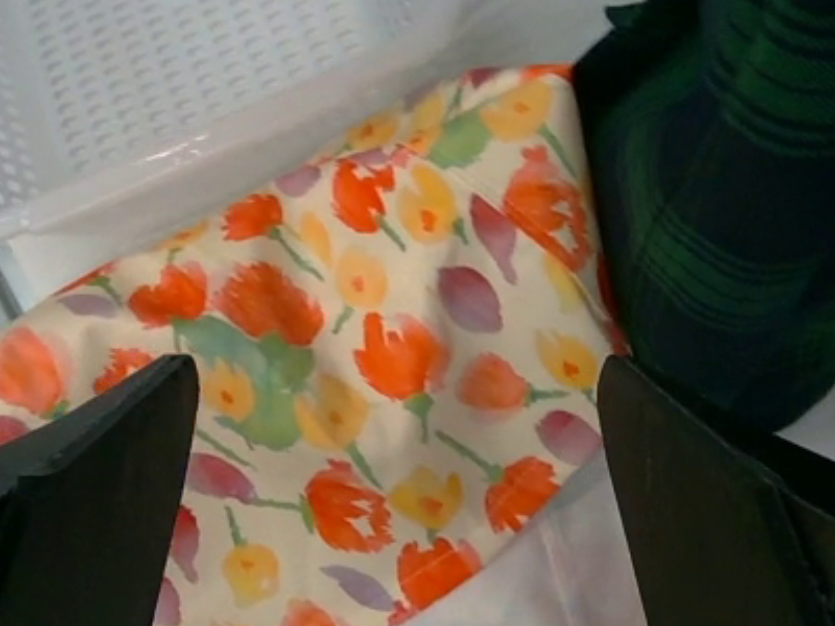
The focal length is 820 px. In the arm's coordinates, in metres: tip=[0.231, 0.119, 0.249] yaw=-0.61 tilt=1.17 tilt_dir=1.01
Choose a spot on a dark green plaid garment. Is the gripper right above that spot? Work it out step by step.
Dark green plaid garment: at (810, 109)
Where the gripper would land: (451, 452)
Gap right in the picture ~ 0.085 m
Gap up in the picture ~ 0.056 m
Picture right, in the arm's axes = (cos(yaw), sin(yaw)) = (cos(-0.61), sin(-0.61)) = (0.820, -0.573)
Picture up, in the arm's axes = (-sin(yaw), cos(yaw)) = (0.573, 0.820)
Move = gap right * picture right + gap up * picture up = 0.085 * (0.820, -0.573) + 0.056 * (0.573, 0.820) = (0.102, -0.003) m
New position = tip + move = (0.231, 0.119) + (0.102, -0.003) = (0.333, 0.116) m
Distance to move = sqrt(0.102**2 + (-0.003)**2) = 0.102 m
Lined up (within 0.02 m)? 0.102 >= 0.02, so no
